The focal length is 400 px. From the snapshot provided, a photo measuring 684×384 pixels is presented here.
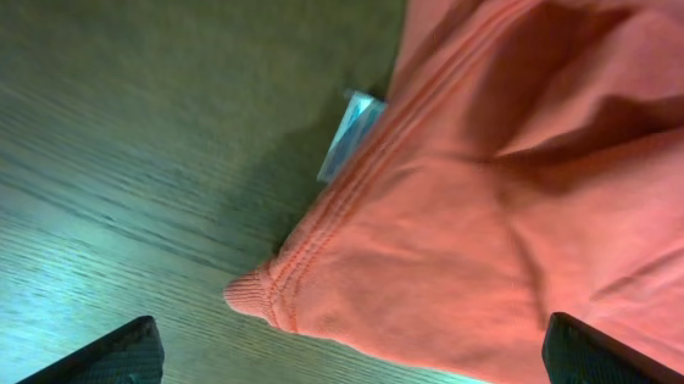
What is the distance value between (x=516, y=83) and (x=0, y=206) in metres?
0.207

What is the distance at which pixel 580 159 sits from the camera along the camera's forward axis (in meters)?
0.148

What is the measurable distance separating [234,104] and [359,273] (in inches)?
3.26

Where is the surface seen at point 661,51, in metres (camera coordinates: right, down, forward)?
(0.115, -0.051, 0.138)

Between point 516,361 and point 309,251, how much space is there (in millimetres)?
105

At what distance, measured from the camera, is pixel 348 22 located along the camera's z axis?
14.0 cm

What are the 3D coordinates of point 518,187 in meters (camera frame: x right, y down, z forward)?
(0.069, -0.002, 0.152)

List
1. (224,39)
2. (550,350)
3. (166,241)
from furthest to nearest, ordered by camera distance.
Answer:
(166,241)
(224,39)
(550,350)

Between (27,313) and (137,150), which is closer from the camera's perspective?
(137,150)

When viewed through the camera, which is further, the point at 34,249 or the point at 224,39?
the point at 34,249

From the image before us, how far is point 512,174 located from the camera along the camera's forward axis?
151mm

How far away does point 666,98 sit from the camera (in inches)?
5.57

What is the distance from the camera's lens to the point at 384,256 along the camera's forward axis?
162mm

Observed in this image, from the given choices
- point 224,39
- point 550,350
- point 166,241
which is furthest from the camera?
point 166,241

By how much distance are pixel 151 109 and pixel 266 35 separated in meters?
0.051

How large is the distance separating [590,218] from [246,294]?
0.143m

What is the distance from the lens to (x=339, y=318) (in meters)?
0.170

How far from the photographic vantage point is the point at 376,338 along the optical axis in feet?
0.564

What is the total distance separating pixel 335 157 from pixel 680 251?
0.477 ft

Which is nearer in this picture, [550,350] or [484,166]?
[550,350]

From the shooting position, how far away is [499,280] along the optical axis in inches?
6.40

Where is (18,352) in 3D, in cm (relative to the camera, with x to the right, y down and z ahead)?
(-14.5, 7.2, 18.1)

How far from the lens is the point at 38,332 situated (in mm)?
178
